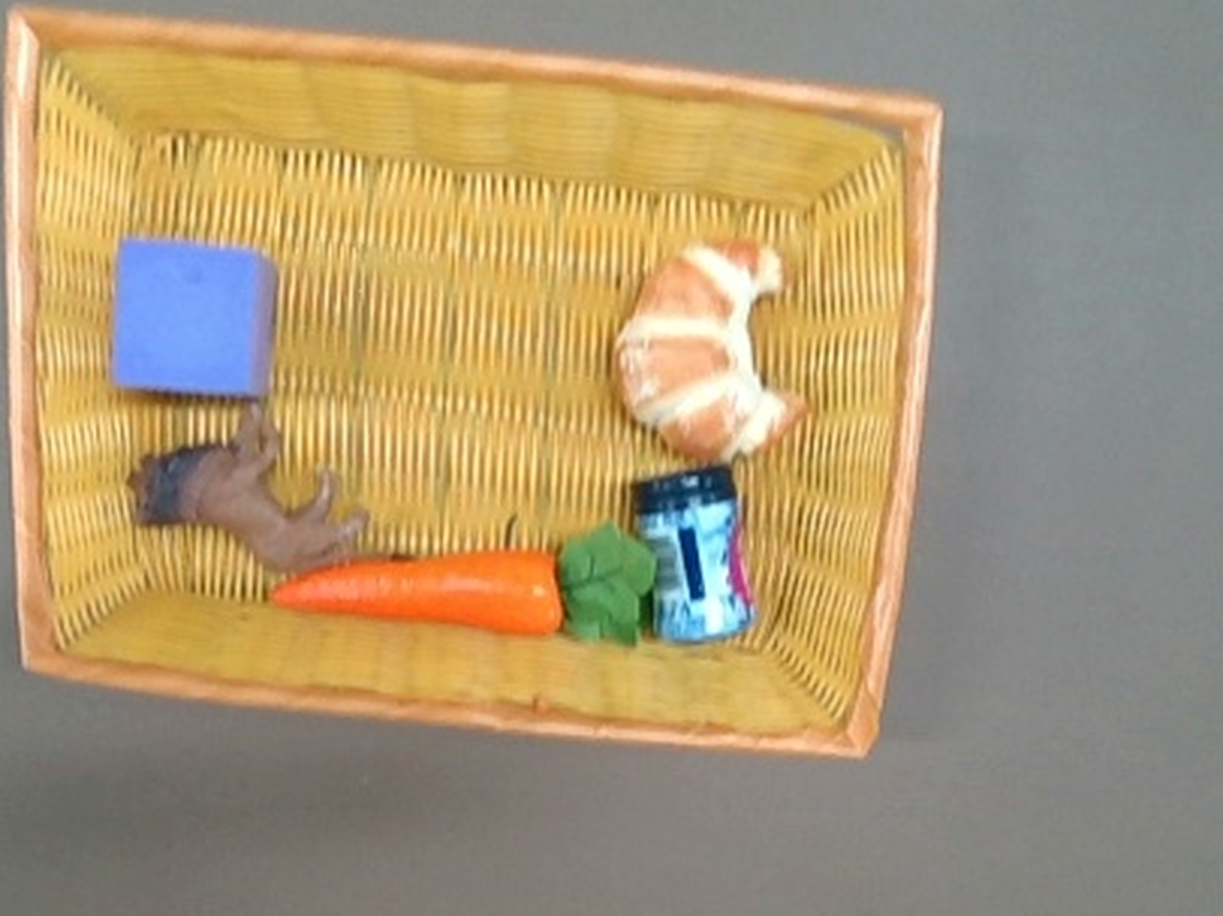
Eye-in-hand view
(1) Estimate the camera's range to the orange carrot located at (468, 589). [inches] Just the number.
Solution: 21.6
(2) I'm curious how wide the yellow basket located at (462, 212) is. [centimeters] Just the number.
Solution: 39.1
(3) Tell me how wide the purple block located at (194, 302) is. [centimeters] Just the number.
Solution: 6.5
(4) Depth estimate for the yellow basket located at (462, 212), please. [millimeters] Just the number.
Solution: 547
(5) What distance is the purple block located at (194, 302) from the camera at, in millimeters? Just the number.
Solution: 495
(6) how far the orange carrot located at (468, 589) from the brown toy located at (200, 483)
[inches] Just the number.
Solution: 5.3
